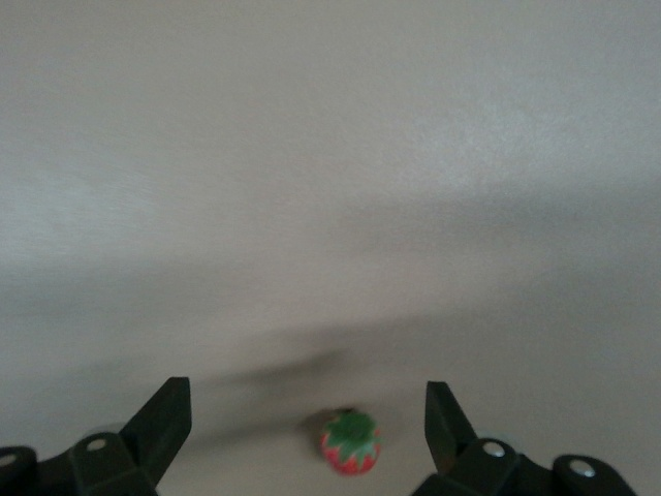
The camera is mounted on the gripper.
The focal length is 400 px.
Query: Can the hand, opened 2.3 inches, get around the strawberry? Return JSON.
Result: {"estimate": true}
